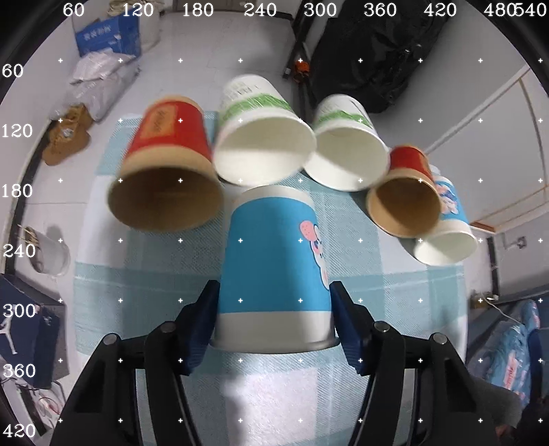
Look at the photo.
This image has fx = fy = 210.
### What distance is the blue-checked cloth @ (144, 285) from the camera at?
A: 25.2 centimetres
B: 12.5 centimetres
B

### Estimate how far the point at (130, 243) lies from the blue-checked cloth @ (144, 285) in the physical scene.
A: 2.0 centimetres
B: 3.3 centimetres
B

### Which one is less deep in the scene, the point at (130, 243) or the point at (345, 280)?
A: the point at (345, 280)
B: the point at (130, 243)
B

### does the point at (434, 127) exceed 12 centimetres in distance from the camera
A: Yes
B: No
A

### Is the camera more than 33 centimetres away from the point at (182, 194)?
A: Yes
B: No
B

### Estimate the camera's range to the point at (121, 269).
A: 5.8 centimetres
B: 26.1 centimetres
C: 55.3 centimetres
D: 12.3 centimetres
D

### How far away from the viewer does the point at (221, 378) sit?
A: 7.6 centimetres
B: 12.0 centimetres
B

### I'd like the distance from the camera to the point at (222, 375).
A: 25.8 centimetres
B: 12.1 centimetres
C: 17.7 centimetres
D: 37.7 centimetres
B

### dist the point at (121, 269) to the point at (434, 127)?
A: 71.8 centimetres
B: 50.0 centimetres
B

